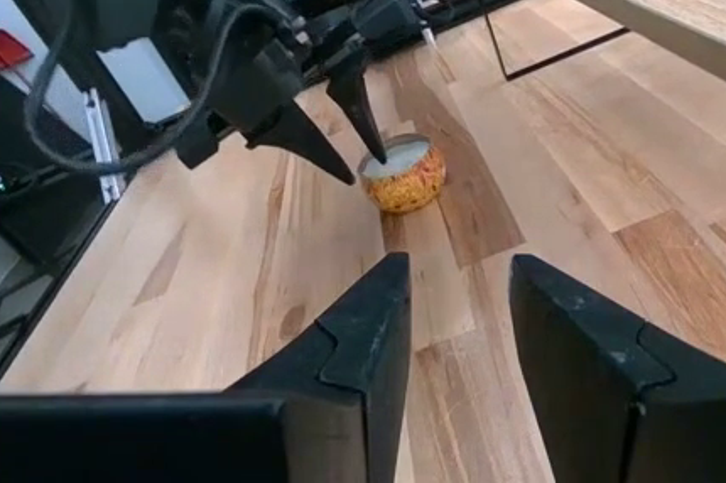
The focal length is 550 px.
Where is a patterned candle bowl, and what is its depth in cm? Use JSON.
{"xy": [400, 184], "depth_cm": 38.4}
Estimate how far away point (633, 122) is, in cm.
39.4
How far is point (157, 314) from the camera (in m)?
0.41
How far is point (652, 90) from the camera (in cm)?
42.1
